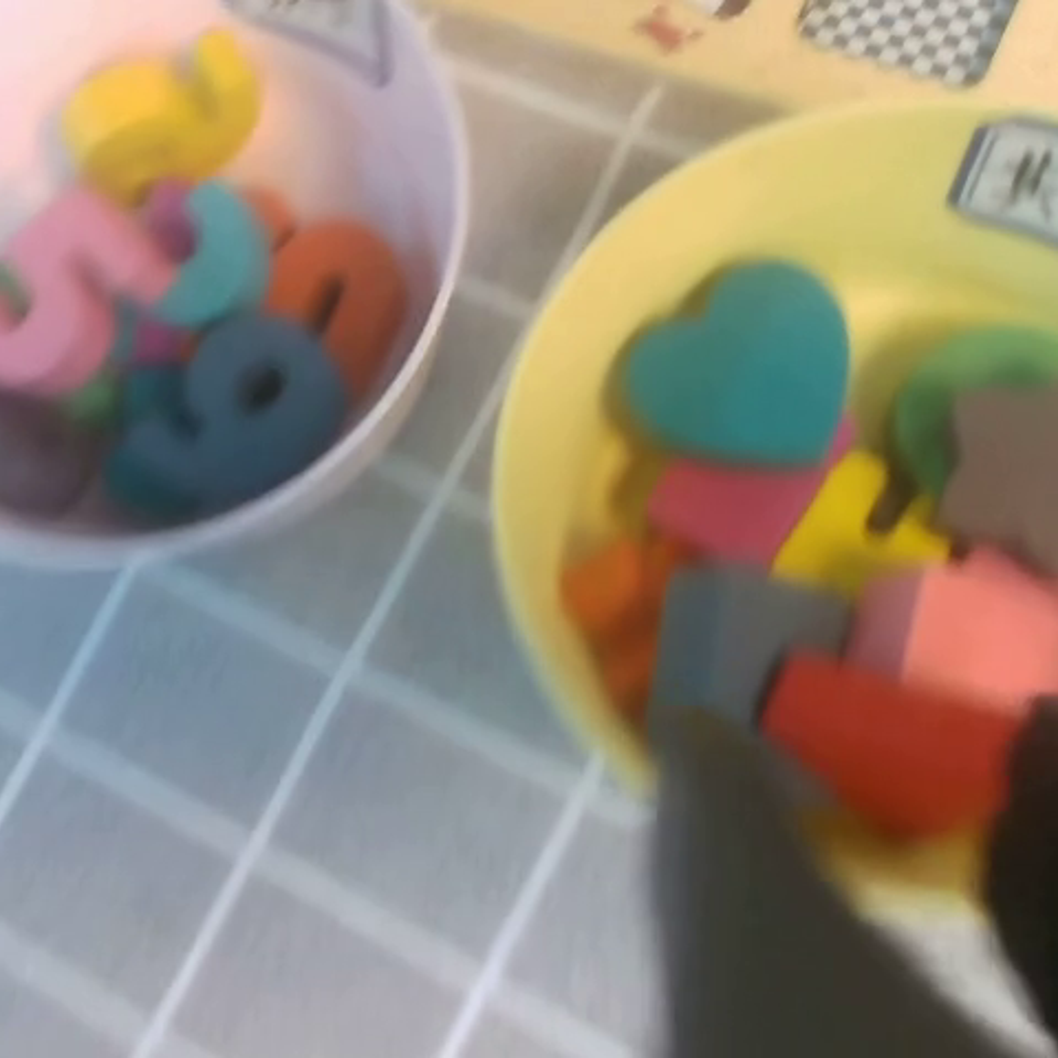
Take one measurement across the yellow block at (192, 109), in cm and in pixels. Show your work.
Actual size ≈ 3.8 cm
Endpoints: (71, 151), (259, 87)
Size in pixels = √((259 - 71)² + (151 - 87)²) = 199 px
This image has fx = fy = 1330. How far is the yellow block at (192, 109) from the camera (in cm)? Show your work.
Distance from the camera = focal length · actual size / size in pixels = 1330 · 3.8 / 199 = 25.4 cm
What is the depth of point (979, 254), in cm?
22.1
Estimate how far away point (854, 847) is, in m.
0.191
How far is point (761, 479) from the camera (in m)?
0.224
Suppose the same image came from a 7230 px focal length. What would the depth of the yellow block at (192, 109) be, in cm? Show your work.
Distance from the camera = focal length · actual size / size in pixels = 7230 · 3.8 / 199 = 138.1 cm
